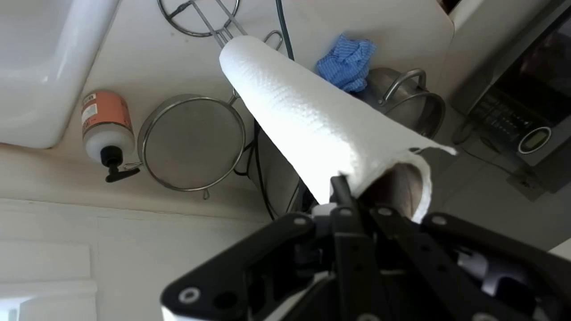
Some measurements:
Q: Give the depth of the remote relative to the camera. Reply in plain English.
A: The camera can't see the remote from here.
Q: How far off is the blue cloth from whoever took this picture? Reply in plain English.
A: It's roughly 65.6cm from the lens.
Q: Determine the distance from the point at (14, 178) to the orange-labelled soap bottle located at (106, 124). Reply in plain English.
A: Roughly 17.9cm in a straight line.
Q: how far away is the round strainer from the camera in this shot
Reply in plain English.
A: The round strainer sits about 65.7cm away.
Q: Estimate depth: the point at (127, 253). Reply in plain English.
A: Looks like 54.3cm.
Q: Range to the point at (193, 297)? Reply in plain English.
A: That's 8.5cm.
